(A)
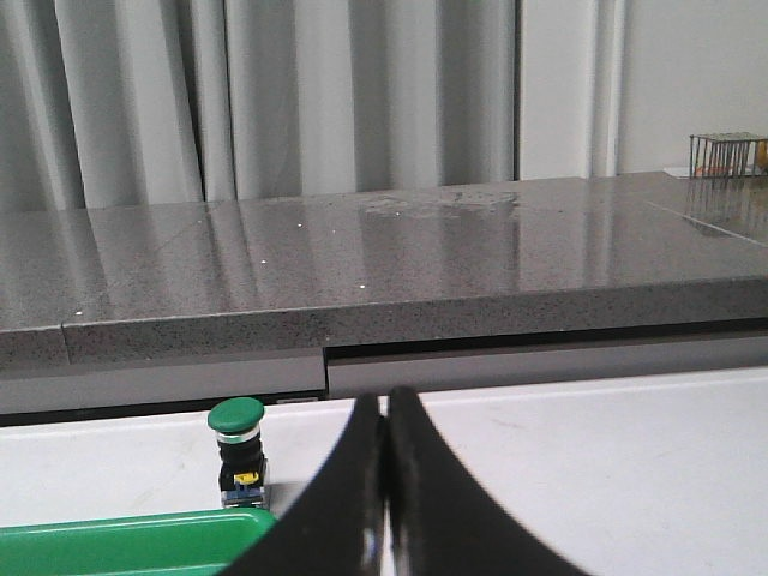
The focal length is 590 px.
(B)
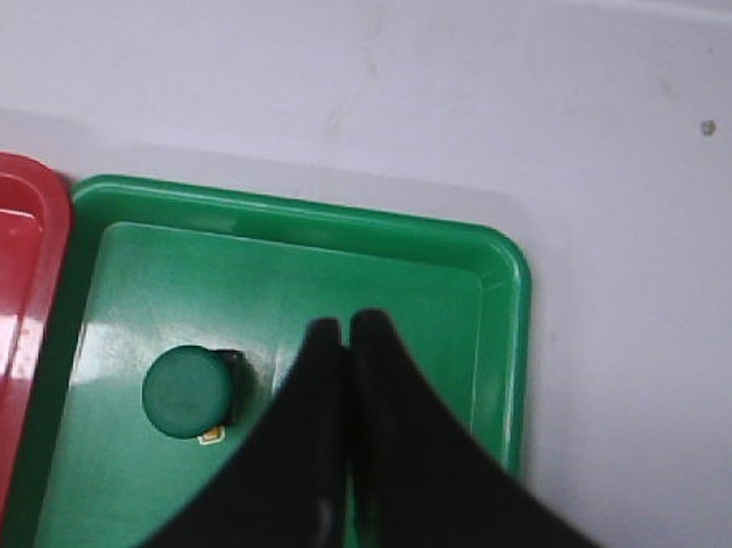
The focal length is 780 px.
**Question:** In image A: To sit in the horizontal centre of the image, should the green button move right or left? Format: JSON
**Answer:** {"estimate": "right"}

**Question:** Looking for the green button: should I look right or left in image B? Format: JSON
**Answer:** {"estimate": "left"}

